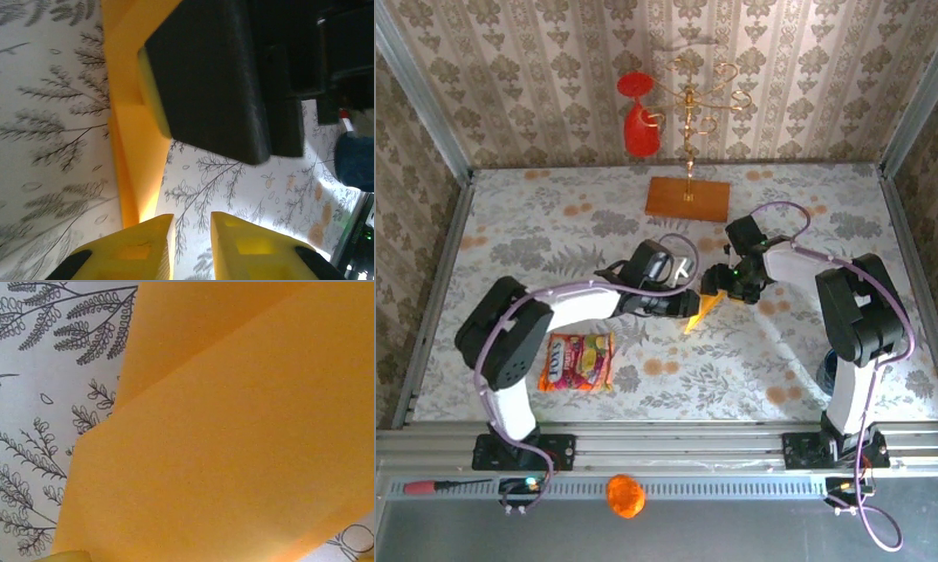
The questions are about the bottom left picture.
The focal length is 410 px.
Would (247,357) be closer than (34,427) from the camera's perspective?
Yes

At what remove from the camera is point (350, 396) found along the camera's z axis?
68 millimetres

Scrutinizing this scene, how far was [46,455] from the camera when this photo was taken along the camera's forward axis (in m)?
0.119

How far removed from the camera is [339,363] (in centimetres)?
6.8

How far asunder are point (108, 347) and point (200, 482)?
0.039 meters

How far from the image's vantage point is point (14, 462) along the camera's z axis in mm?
126

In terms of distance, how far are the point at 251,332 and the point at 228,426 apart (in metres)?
0.019

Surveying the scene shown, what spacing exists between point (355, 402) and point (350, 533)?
3.2 cm

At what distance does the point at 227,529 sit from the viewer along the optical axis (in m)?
0.084

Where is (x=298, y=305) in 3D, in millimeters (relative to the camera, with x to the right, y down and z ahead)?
(20, -21, 70)

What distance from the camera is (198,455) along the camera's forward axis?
0.275 ft

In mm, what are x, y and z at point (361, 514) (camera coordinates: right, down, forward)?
(36, 19, 80)

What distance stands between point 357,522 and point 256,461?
0.026 metres

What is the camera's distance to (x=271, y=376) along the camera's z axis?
0.074 m

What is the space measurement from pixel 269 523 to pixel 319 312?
0.137 feet

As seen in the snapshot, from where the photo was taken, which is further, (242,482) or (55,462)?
(55,462)

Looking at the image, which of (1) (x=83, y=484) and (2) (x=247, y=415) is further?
(1) (x=83, y=484)

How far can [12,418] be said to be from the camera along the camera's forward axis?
12.1cm

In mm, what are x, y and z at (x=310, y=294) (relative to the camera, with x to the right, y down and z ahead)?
(21, -22, 69)

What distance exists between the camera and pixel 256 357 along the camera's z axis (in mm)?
75
